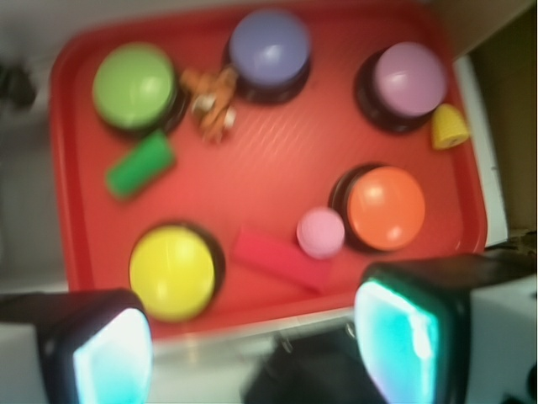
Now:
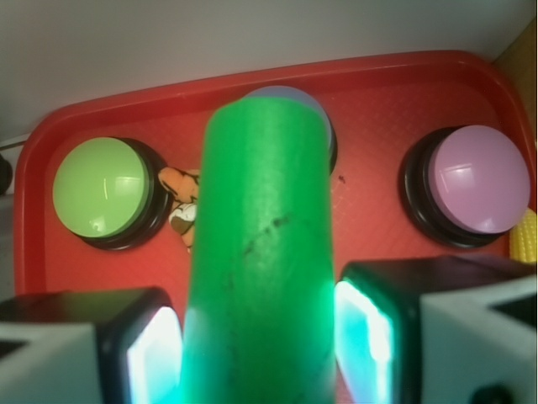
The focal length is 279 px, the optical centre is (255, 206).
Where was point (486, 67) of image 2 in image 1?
[417, 10]
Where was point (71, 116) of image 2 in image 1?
[97, 36]
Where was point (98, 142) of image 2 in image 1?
[131, 50]
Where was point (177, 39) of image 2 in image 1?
out of view
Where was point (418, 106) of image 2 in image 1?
[367, 36]
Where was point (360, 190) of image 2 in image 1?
[326, 95]
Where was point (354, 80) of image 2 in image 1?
[321, 15]
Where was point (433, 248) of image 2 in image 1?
[377, 136]
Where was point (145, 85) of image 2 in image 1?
[161, 11]
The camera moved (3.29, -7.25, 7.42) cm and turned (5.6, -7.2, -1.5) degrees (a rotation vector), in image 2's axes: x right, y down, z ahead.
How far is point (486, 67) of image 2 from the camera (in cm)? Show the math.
Same point in image 1: (417, 10)
Lens distortion: too large to triangulate
Estimated depth: about 20.4 cm
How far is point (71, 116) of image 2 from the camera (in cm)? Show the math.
Same point in image 1: (97, 36)
Lens distortion: too large to triangulate
Estimated depth: about 22.0 cm
